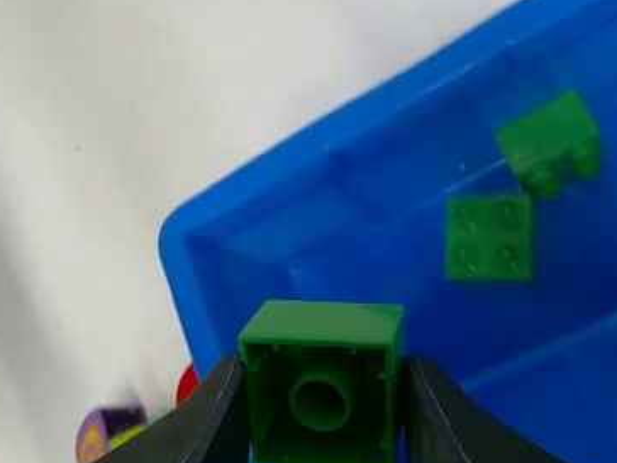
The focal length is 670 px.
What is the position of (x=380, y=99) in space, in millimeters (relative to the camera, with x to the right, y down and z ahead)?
(22, -41, 208)

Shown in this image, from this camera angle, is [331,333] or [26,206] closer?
[331,333]

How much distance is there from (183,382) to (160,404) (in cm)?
4.6

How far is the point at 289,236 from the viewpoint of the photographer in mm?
258

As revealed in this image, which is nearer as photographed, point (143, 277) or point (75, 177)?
point (143, 277)

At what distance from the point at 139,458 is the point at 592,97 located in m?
0.214

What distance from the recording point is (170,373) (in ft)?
1.034

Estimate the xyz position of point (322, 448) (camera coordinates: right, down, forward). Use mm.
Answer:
(3, 46, 138)

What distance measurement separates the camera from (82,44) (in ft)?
1.258

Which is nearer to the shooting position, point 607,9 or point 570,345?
point 607,9

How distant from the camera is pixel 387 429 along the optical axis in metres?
0.131

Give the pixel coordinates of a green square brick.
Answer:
(324, 387)

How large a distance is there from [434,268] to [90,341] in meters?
0.181

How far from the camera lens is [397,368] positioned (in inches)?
5.21

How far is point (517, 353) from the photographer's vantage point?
24.6 centimetres

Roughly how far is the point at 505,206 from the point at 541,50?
59 millimetres

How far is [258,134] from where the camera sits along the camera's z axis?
1.052 feet

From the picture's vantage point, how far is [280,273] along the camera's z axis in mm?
283
